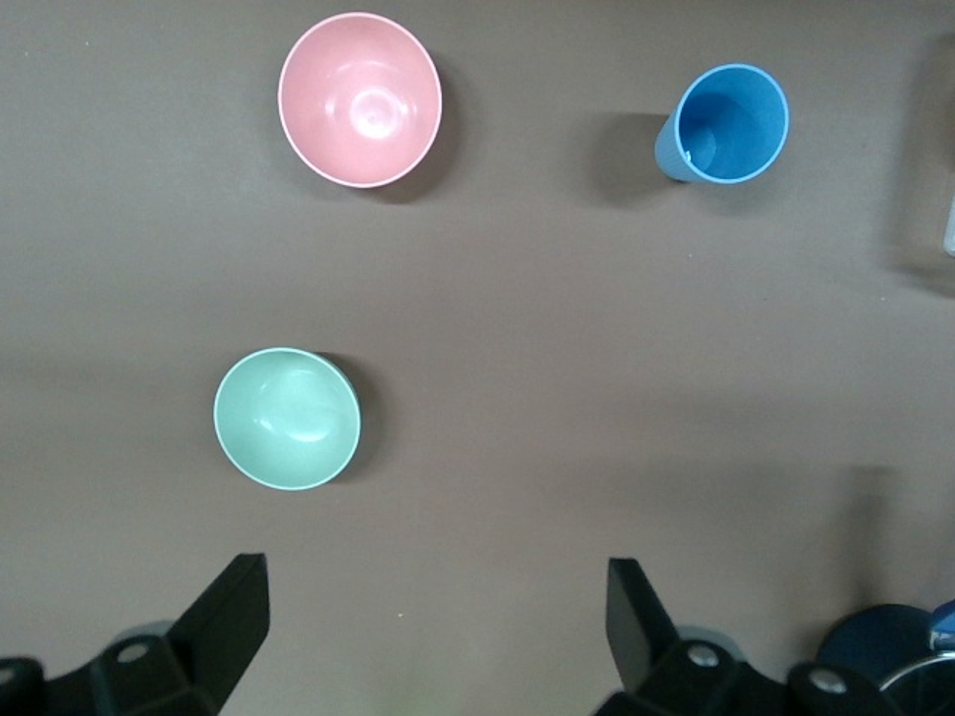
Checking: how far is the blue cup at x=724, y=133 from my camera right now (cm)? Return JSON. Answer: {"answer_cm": 49.7}
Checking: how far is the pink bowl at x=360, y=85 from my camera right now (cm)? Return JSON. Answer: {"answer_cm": 50.6}
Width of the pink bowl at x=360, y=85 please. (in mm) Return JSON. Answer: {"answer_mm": 134}
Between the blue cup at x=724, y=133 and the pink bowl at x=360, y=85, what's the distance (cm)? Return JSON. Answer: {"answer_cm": 32.0}
